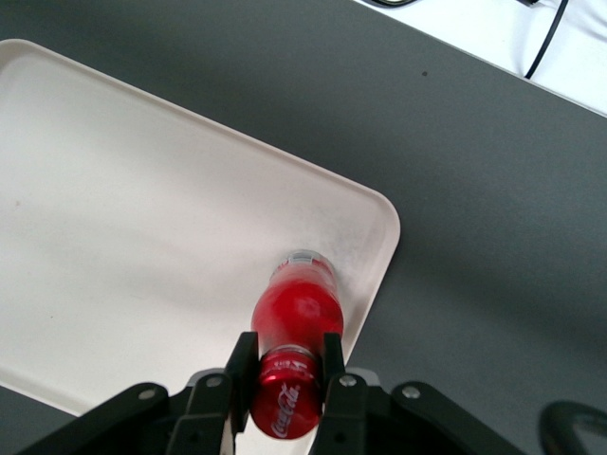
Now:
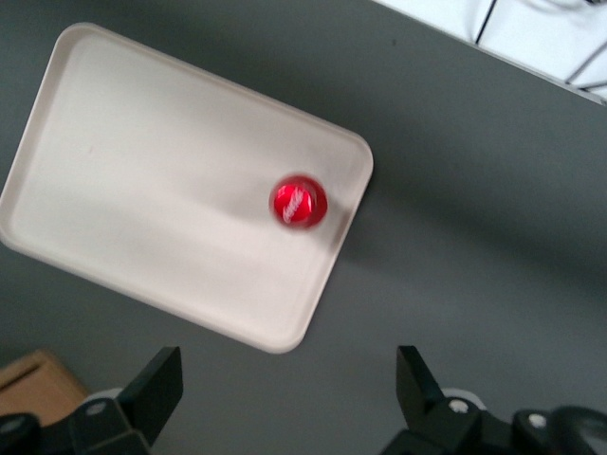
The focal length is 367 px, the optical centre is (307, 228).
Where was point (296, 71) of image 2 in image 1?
[299, 107]
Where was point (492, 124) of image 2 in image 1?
[552, 180]
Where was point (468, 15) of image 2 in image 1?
[517, 47]
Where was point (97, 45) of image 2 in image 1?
[35, 68]
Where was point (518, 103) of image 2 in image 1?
[584, 154]
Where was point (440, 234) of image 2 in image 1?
[488, 323]
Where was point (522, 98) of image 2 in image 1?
[588, 147]
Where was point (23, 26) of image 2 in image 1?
out of view
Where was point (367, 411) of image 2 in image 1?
out of view
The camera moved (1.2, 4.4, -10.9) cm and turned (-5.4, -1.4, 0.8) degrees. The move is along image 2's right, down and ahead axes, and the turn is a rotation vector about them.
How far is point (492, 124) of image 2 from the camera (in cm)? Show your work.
Same point in image 1: (552, 180)
Lens distortion: small
Corrected for the turn = (552, 180) rotated by (5.4, 1.4, -0.8) degrees = (569, 140)
Shift in x = 569 - 492 = 77 px
Pixels from centre = 569 - 307 = 262 px
Depth = (focal length · move right - pixels from centre · move ahead) / shift = (367 · 1.2 - 262 · (-10.9)) / 77 = (440.4 - (-2855.8)) / 77 = 3296.2 / 77 = 42.8 cm
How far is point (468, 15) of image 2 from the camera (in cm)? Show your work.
Same point in image 1: (517, 47)
Lens distortion: small
Corrected for the turn = (517, 47) rotated by (5.4, 1.4, -0.8) degrees = (538, -5)
Shift in x = 538 - 468 = 70 px
Pixels from centre = 538 - 307 = 231 px
Depth = (focal length · move right - pixels from centre · move ahead) / shift = (367 · 1.2 - 231 · (-10.9)) / 70 = (440.4 - (-2517.9)) / 70 = 2958.3 / 70 = 42.3 cm
